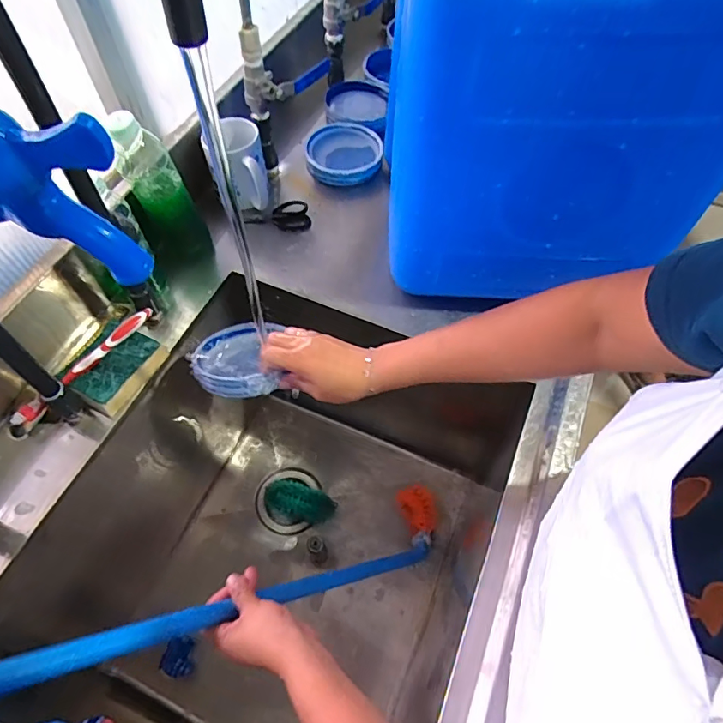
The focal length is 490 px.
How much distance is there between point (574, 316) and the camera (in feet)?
1.349

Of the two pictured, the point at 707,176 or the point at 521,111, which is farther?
the point at 707,176

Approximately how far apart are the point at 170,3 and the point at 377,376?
337mm

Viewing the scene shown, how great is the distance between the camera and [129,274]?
234 millimetres

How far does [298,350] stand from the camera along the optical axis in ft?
1.659

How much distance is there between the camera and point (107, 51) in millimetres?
608

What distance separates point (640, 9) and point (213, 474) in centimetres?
87.1

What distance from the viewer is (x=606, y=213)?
0.497m

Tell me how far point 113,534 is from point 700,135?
938mm

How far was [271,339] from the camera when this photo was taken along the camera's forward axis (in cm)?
52.2

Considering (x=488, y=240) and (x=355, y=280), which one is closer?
(x=488, y=240)

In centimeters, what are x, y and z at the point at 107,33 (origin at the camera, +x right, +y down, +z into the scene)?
(-31.3, -40.4, 59.6)

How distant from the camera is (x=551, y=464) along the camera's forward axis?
1.739ft

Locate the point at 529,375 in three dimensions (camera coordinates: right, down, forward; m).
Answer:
(0.156, 0.013, 0.456)

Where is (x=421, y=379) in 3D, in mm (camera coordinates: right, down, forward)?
(60, 18, 489)

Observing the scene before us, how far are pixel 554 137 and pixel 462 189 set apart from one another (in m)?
0.089

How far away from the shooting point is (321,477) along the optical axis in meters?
0.887

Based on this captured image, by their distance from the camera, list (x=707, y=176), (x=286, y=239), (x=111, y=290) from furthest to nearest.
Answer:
(x=286, y=239), (x=111, y=290), (x=707, y=176)

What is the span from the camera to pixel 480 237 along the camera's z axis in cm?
52.5

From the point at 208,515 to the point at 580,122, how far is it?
83.3cm

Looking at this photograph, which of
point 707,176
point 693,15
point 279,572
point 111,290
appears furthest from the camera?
point 279,572

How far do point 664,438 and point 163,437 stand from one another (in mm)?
806

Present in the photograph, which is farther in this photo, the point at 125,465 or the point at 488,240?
the point at 125,465
